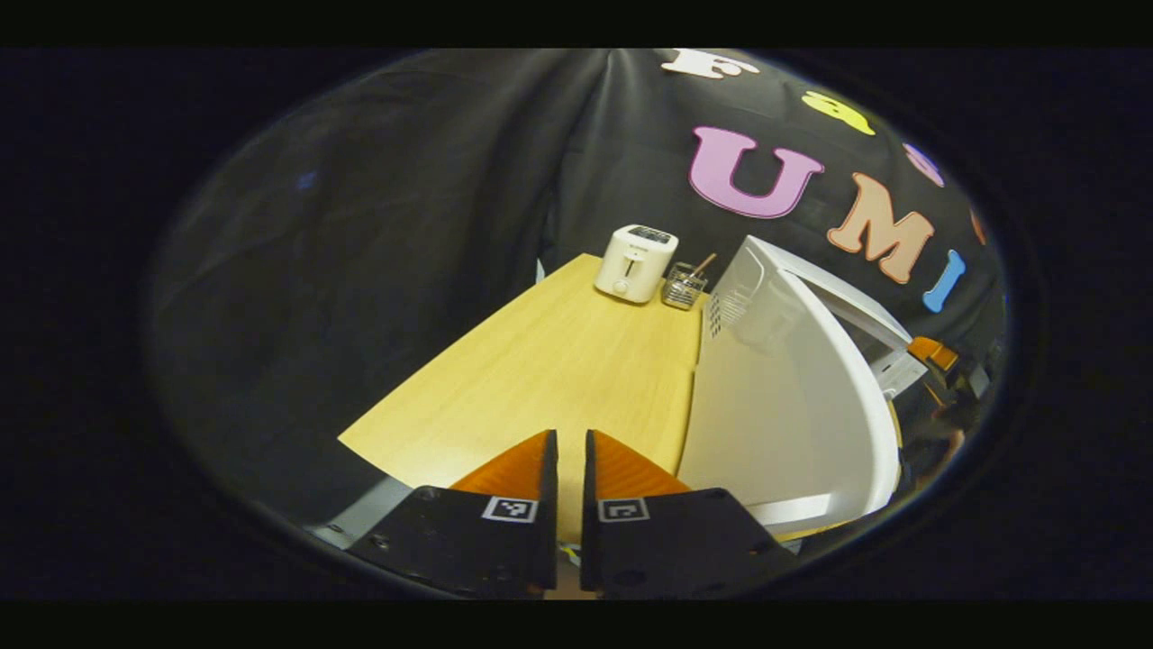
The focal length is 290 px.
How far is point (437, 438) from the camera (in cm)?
26.5
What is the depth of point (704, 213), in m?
0.595
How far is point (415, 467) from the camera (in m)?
0.229
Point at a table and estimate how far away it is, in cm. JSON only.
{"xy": [540, 361], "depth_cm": 39.9}
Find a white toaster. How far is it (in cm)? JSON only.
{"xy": [635, 261], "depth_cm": 51.7}
